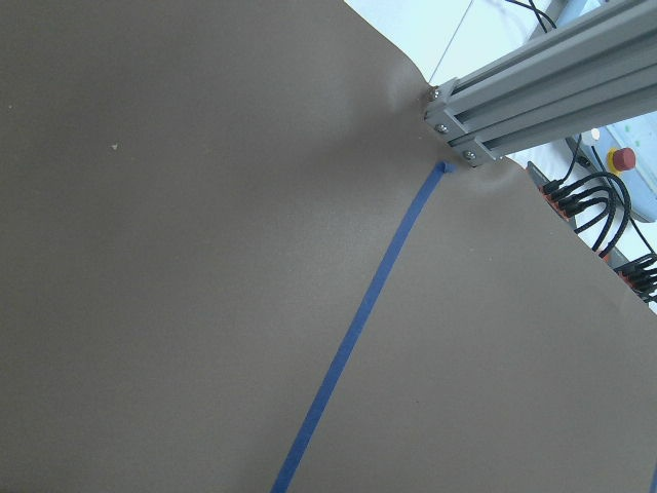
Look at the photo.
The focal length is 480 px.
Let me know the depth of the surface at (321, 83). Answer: ~33.1 centimetres
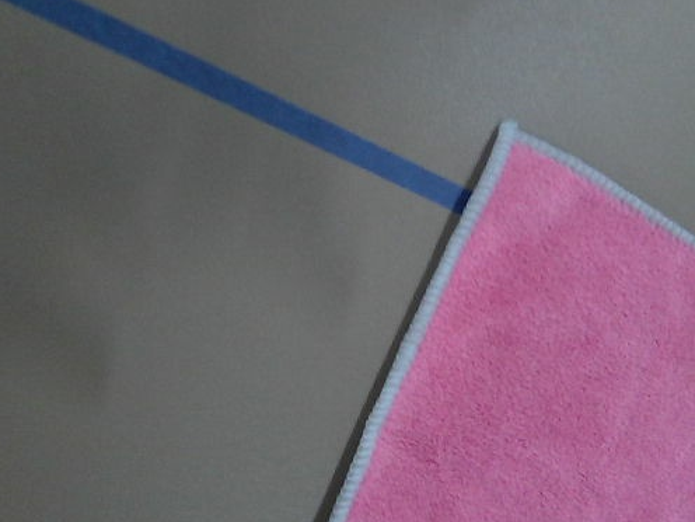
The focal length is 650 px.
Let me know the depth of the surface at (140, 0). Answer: ~21.0 centimetres
